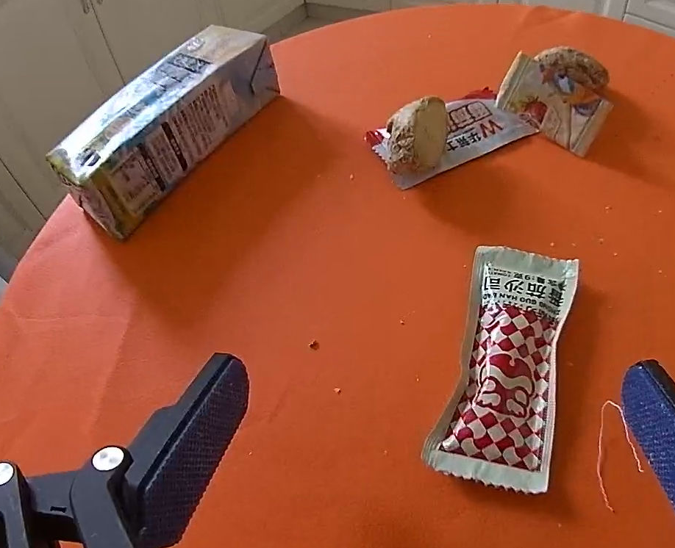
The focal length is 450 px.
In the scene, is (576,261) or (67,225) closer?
(576,261)

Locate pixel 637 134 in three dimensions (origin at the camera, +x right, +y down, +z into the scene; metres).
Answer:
(0.158, -0.074, 0.201)

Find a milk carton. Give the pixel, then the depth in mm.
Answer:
[168,131], 208 mm

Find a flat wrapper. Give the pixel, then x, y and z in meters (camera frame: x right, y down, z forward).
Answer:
[488,127], at (0.074, -0.074, 0.215)

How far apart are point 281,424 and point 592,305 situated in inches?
4.83

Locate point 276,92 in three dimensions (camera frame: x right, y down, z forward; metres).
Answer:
(-0.038, -0.104, 0.254)

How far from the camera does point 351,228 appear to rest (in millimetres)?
195

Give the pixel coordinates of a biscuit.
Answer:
(573, 68)

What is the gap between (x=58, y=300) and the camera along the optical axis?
0.203 metres

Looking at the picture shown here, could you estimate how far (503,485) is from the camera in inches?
4.98

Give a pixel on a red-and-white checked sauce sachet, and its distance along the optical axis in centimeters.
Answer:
(510,373), 14.4 centimeters

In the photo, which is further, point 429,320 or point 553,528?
point 429,320

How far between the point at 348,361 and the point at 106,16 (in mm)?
1317

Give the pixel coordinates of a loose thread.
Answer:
[601, 446]

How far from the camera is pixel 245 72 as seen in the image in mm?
227

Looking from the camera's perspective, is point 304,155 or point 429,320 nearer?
point 429,320

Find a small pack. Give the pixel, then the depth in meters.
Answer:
[554,112], 0.209 meters

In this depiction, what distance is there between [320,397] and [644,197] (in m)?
0.168

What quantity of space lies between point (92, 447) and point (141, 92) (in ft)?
0.568

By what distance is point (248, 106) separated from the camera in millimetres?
241

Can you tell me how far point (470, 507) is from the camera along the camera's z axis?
129mm

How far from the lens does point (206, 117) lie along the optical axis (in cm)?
22.2

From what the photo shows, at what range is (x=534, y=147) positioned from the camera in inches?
8.09
